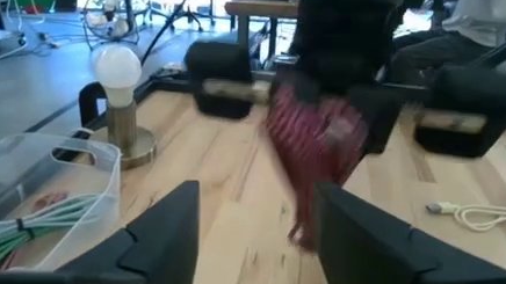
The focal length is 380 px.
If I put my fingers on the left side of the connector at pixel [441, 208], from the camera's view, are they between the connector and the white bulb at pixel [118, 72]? Yes.
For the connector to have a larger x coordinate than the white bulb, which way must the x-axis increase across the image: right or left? Right.
